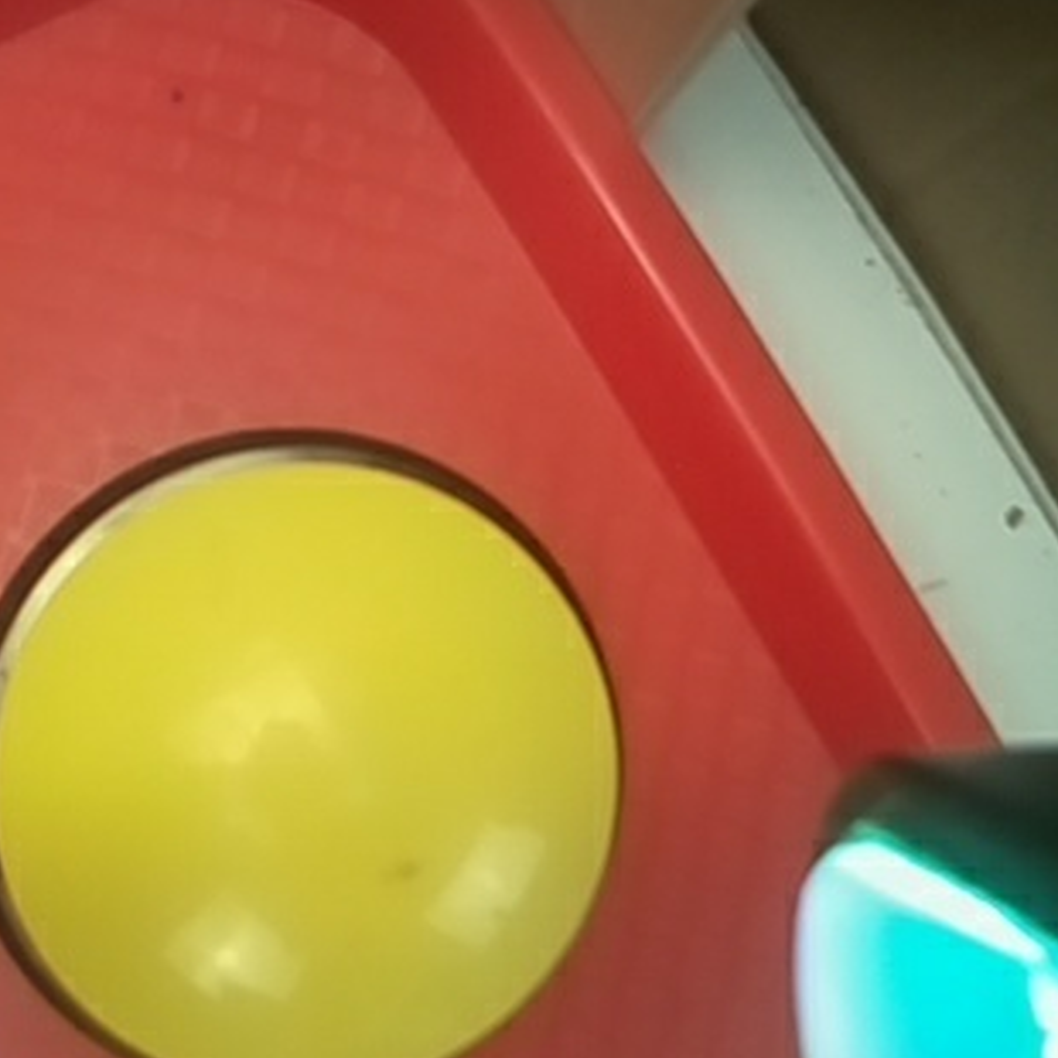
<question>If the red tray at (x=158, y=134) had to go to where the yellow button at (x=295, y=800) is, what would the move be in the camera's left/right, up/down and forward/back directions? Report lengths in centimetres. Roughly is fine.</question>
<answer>2 cm right, 9 cm down, 4 cm back</answer>
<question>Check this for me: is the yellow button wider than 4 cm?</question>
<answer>Yes</answer>
